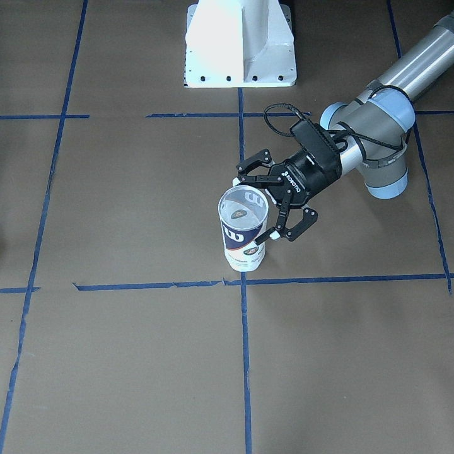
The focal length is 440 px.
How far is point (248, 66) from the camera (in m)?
1.026
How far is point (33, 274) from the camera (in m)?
0.821
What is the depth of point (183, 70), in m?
1.031
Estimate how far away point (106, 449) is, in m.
0.708
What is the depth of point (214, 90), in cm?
102.1
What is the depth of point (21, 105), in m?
0.978
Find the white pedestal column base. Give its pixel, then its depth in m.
(229, 43), 0.998 m
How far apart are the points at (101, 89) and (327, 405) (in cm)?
84.0
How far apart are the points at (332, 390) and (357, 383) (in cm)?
4.7
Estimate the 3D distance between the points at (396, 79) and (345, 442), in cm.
65.0
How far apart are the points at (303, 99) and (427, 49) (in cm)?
31.0
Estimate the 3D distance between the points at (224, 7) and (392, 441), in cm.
89.7
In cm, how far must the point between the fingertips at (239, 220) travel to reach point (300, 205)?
9.8
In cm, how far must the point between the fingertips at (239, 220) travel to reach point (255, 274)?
18.4
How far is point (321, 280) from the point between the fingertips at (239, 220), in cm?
24.1
